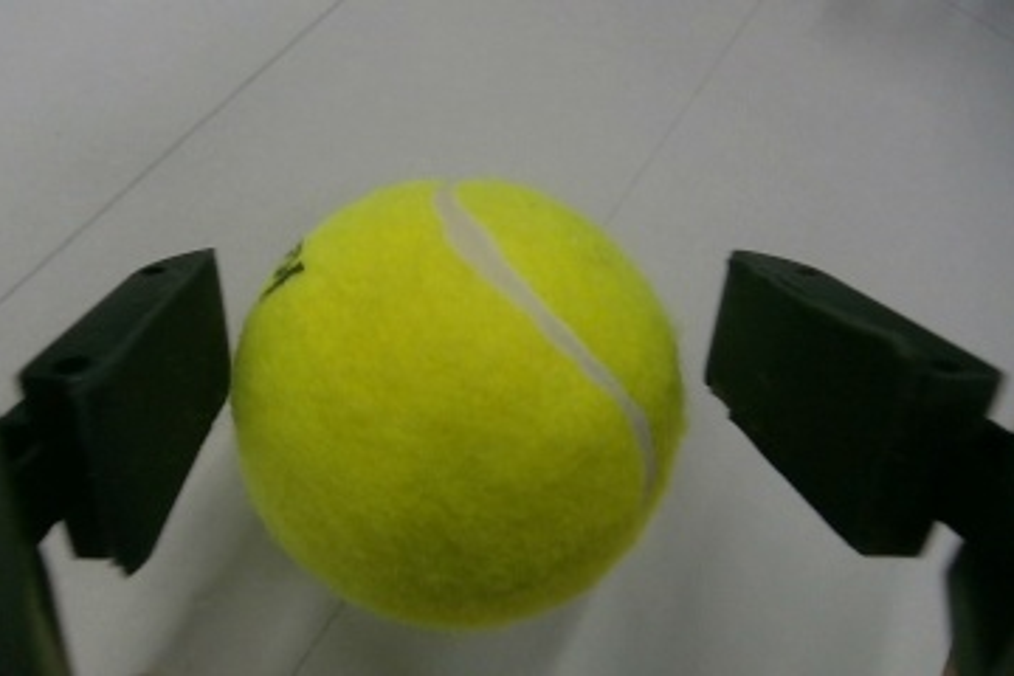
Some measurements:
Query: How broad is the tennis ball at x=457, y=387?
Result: 5.4 centimetres
